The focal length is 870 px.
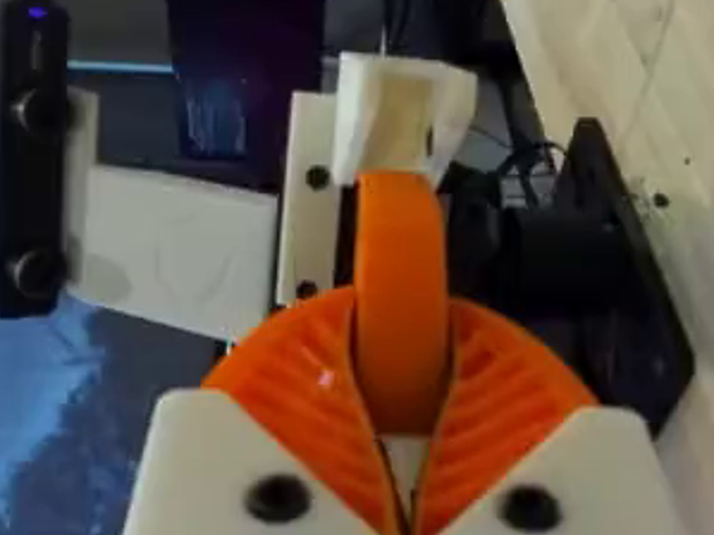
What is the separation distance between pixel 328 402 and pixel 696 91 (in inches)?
12.51

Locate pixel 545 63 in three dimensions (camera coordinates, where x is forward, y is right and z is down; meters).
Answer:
(0.649, 0.141, -0.153)

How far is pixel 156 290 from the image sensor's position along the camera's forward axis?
0.340m

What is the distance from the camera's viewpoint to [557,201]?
0.577 metres

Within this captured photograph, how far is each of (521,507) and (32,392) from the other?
298.8 centimetres

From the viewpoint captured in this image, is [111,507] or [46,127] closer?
[46,127]

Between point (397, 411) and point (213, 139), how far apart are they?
2215 millimetres

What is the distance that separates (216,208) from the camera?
32.8 cm

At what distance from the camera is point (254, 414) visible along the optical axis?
16.3 centimetres

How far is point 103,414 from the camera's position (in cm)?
289.3

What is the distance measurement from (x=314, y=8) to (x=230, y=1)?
189mm

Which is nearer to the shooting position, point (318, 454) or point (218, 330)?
point (318, 454)

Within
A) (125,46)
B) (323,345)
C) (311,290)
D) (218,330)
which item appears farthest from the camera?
(125,46)

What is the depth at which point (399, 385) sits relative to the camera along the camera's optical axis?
0.579 ft

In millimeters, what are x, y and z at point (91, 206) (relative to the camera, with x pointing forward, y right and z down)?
(345, -103, -24)

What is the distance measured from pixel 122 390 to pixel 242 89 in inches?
49.74

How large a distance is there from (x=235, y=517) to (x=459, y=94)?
16.9 centimetres

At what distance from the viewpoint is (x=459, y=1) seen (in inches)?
36.90

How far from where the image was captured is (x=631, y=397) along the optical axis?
45.1 cm

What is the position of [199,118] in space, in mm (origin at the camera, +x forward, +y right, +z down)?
(2267, -405, -386)

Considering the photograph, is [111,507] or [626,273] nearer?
[626,273]

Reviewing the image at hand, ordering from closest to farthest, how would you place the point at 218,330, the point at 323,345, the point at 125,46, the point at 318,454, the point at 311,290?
the point at 318,454, the point at 323,345, the point at 311,290, the point at 218,330, the point at 125,46

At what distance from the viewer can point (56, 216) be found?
348mm
